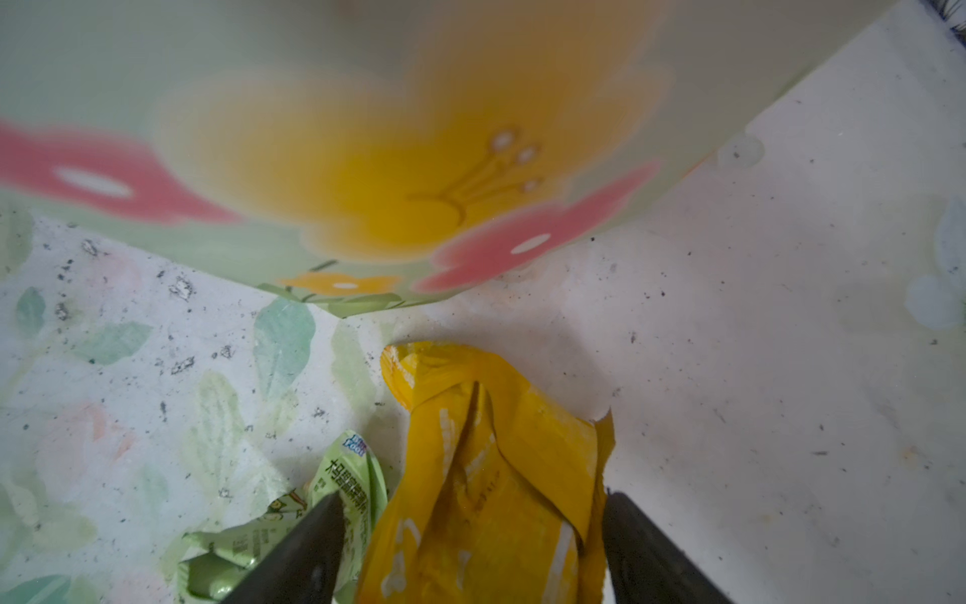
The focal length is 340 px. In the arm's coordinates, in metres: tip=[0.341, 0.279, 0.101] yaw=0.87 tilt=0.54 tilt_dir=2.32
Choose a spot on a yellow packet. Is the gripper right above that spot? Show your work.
Yellow packet: at (495, 461)
Going straight down, the gripper lands at: (467, 496)
Gap right in the image ≈ 0.010 m
Gap up in the image ≈ 0.007 m
Image right, in the arm's axes = (cos(yaw), sin(yaw)) = (cos(0.87), sin(0.87)) = (0.645, 0.764)
Image up, in the arm's axes = (-sin(yaw), cos(yaw)) = (-0.764, 0.645)
Move = gap right · image right + gap up · image up = 0.010 · (0.645, 0.764) + 0.007 · (-0.764, 0.645) = (0.001, 0.012) m
New position = tip + move = (0.341, 0.279) + (0.001, 0.012) = (0.342, 0.291) m
Length of the move = √(0.001² + 0.012²) = 0.012 m
Lined up (within 0.02 m)? 0.012 < 0.02, so yes
